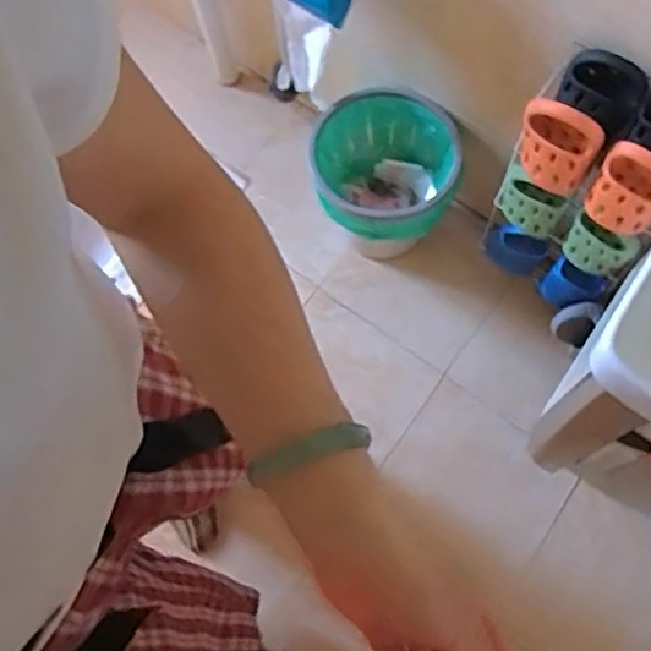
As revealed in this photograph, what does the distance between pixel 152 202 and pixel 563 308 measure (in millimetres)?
1002

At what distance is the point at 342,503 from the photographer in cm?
37.9

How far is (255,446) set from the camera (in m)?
0.395

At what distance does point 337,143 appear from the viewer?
1.334 metres

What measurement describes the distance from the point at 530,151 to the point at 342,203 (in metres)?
0.351

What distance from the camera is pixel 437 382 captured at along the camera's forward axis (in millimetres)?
1407

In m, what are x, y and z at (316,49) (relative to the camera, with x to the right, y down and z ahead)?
(-0.015, -0.453, 1.194)

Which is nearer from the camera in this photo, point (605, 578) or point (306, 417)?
point (306, 417)

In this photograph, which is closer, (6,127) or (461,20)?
(6,127)

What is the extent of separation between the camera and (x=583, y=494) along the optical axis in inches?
50.36

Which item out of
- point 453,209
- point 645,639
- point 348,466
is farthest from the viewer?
point 453,209

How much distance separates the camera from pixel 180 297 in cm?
39.6

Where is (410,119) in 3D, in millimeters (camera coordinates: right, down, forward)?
(154, -373, 1315)

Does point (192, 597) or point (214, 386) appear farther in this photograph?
point (192, 597)

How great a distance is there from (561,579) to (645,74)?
35.12 inches

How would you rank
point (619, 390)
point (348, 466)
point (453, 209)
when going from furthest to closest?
point (453, 209) > point (619, 390) > point (348, 466)

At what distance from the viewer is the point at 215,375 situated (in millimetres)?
396

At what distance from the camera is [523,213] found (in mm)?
1136

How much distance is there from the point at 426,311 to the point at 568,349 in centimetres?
27.5

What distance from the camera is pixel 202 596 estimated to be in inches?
39.87

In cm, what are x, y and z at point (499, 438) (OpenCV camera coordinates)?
(31.5, 20.0, 134.7)

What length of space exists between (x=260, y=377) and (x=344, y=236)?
3.705 feet

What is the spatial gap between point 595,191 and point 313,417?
0.687 meters
